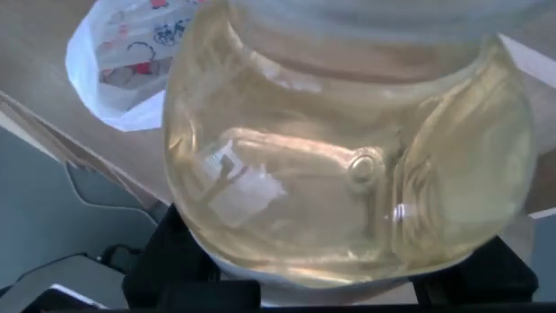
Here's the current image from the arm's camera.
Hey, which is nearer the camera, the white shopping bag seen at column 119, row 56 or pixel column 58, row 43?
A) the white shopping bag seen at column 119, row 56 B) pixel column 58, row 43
A) the white shopping bag seen at column 119, row 56
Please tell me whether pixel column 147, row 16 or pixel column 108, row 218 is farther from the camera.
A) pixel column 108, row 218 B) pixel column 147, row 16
A) pixel column 108, row 218
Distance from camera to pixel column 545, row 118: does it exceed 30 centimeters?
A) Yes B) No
A) Yes
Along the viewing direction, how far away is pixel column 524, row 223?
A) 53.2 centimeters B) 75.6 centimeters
A) 53.2 centimeters
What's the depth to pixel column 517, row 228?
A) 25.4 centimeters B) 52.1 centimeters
B) 52.1 centimeters
